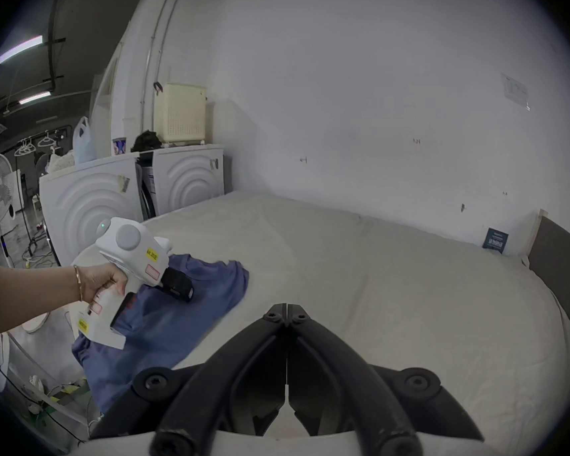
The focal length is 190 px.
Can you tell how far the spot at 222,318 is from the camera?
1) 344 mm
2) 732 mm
1
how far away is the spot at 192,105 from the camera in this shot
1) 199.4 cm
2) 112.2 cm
2
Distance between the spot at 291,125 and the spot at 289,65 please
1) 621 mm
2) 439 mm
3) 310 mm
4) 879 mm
2
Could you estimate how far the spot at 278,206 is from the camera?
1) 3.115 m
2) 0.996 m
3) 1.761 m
2
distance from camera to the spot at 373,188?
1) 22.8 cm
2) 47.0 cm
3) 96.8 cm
3
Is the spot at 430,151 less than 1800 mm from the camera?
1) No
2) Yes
2
